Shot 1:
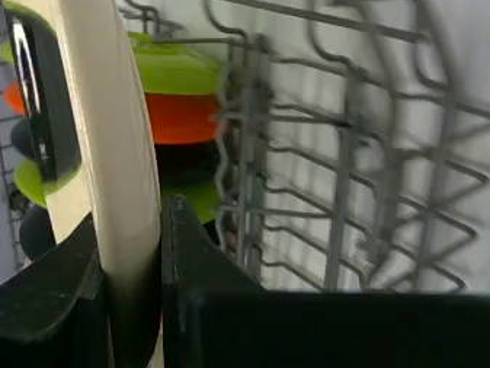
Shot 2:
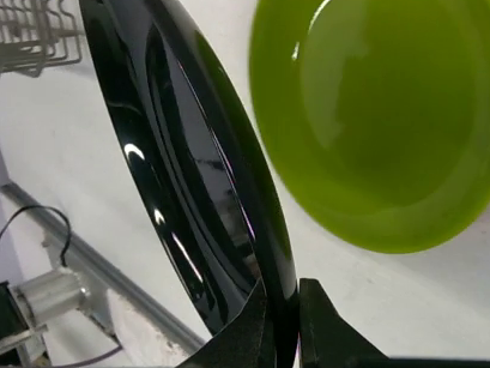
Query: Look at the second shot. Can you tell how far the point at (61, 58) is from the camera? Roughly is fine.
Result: 496 millimetres.
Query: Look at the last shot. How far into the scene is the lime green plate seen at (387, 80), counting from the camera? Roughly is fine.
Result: 221 millimetres.
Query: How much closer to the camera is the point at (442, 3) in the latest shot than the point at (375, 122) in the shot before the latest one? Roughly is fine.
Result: 121 millimetres.
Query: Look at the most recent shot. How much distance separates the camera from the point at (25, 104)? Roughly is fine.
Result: 655 millimetres.
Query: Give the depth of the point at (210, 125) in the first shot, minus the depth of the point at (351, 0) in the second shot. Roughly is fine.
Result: 117 millimetres.
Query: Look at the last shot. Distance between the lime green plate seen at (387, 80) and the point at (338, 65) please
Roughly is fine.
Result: 30 millimetres.
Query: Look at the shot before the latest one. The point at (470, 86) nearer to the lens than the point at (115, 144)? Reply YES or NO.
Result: NO.
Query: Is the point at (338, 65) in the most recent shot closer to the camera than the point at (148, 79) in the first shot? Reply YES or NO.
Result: YES.
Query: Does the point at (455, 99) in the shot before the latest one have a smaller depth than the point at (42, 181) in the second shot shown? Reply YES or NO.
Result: YES.
